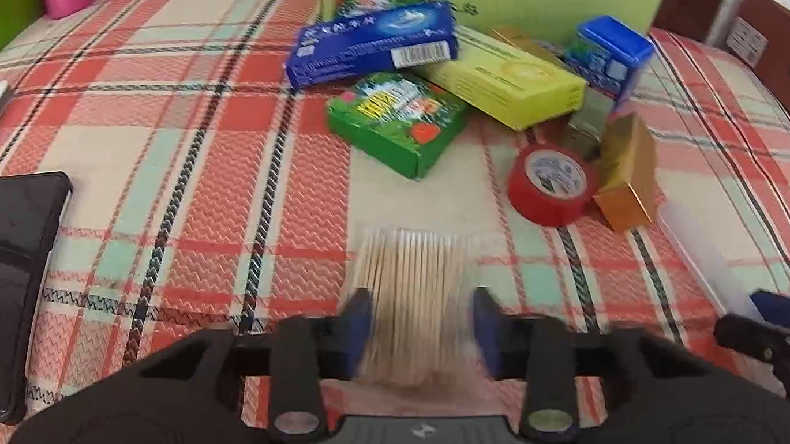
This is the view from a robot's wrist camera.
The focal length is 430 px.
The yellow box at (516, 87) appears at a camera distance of two hundred twenty-eight millimetres.
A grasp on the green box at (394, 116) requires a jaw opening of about sixty-six millimetres.
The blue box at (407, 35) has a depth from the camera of two hundred forty-seven millimetres.
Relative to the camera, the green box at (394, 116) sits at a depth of two hundred thirty-four millimetres.
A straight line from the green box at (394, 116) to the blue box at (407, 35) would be fifty-five millimetres long.
